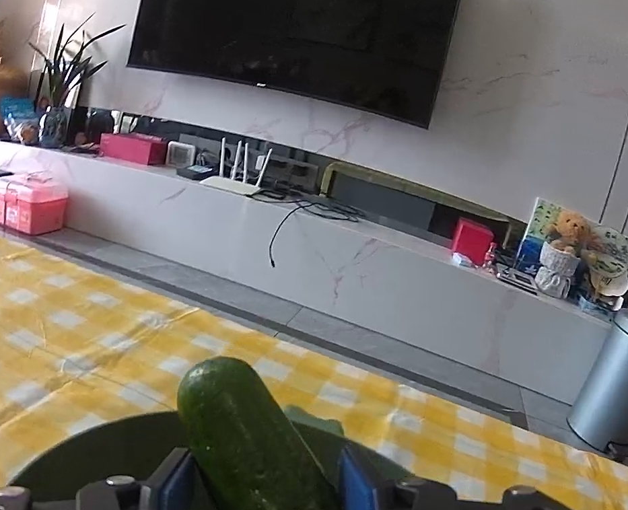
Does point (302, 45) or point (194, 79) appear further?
point (194, 79)

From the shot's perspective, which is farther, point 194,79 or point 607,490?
point 194,79

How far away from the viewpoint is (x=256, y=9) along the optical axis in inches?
67.81

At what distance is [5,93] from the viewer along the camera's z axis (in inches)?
78.05

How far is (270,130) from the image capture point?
6.241ft

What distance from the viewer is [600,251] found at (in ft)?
5.30

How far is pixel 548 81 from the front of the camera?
1604 millimetres

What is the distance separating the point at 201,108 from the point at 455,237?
110.0 cm

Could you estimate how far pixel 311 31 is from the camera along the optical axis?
5.568ft

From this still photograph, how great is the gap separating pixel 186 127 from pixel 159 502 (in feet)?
6.79

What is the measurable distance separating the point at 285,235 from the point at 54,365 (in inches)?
53.28

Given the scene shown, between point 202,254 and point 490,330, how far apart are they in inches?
40.23

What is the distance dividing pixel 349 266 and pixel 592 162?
0.98 metres

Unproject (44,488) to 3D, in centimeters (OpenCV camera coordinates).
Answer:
(-10.0, 8.4, 15.3)

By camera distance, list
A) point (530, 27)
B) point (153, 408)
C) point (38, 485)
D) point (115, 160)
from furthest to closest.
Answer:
point (115, 160), point (530, 27), point (153, 408), point (38, 485)

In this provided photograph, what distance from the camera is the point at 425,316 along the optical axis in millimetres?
1619

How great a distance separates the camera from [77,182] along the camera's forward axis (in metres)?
1.87

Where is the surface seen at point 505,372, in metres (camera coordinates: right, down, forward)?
(0.649, 0.371, 1.575)

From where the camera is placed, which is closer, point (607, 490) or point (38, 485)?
point (38, 485)

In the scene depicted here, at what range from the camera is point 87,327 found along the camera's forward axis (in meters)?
0.42

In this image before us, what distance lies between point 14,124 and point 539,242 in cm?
222.9

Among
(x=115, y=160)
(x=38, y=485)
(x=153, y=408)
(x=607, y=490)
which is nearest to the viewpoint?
(x=38, y=485)

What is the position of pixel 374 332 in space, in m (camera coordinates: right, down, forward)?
(0.204, 0.254, 1.670)
